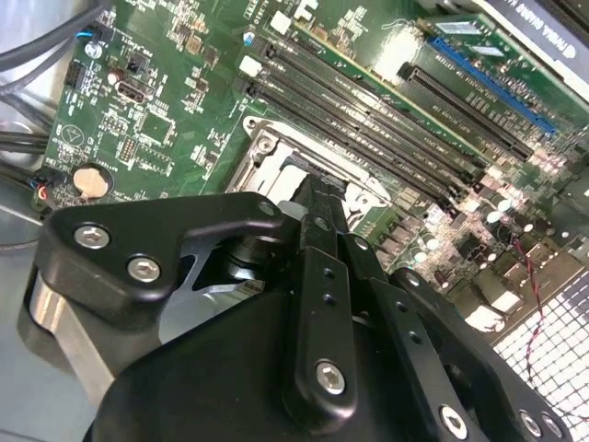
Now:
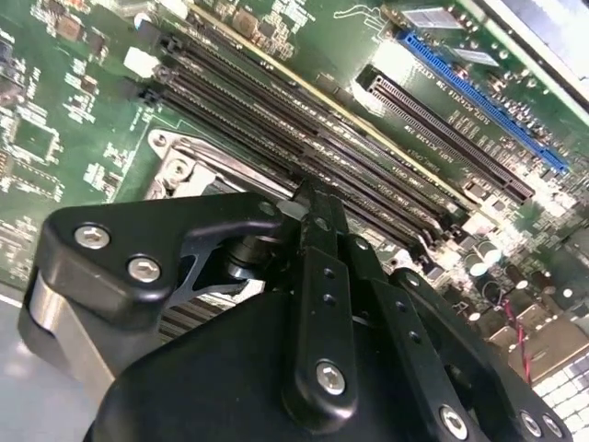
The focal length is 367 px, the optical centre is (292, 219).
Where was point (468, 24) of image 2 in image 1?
[485, 31]
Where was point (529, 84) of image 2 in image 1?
[523, 65]
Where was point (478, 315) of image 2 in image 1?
[494, 256]
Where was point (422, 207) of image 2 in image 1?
[448, 168]
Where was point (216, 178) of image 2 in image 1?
[293, 152]
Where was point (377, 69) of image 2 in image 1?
[414, 64]
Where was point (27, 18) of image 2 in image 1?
[162, 39]
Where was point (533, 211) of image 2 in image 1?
[533, 168]
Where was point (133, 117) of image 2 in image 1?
[232, 107]
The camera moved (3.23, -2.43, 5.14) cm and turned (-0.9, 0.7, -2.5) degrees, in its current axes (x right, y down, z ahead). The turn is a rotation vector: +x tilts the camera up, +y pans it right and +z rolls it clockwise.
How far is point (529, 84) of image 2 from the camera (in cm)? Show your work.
Match in image 1: (523, 65)
Lens distortion: small
With the camera's turn undone = (523, 65) rotated by (0.9, -0.7, 2.5) degrees = (525, 70)
Shift in y = 70 - 84 = -14 px
Pixels from centre = 70 - 219 = -149 px
Depth = (focal length · move down - pixels from centre · move ahead) / shift = (367 · (-2.43) - (-149) · 5.14) / (-14) = (-891.81 - (-765.86)) / (-14) = -125.95 / (-14) = 9.0 cm
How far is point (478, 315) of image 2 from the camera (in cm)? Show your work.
Match in image 1: (494, 256)
Lens distortion: small
With the camera's turn undone = (494, 256) rotated by (0.9, -0.7, 2.5) degrees = (486, 259)
Shift in y = 259 - 315 = -56 px
Pixels from centre = 259 - 219 = 40 px
Depth = (focal length · move down - pixels from centre · move ahead) / shift = (367 · (-2.43) - 40 · 5.14) / (-56) = (-891.81 - 205.6) / (-56) = -1097.41 / (-56) = 19.6 cm
